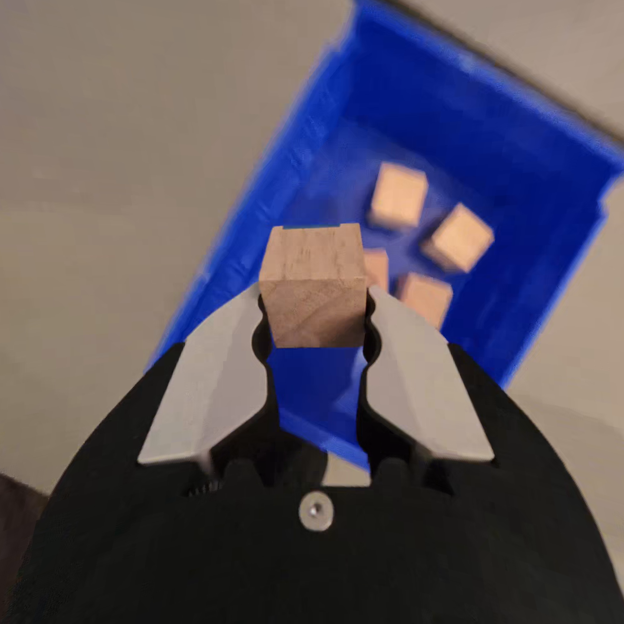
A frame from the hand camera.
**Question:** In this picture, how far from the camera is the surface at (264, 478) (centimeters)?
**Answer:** Around 29.6 cm.

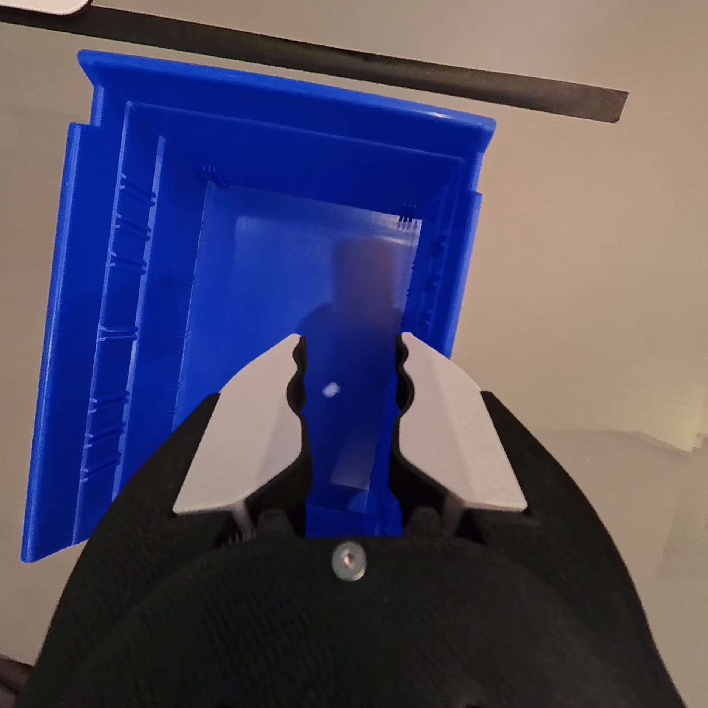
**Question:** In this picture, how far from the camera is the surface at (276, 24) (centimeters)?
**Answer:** Around 24.0 cm.

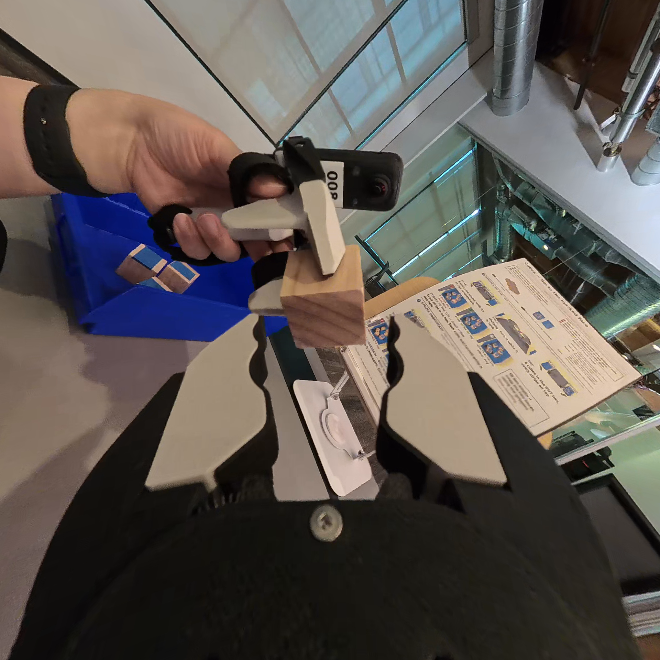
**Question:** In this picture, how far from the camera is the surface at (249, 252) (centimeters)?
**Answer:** Around 22.1 cm.

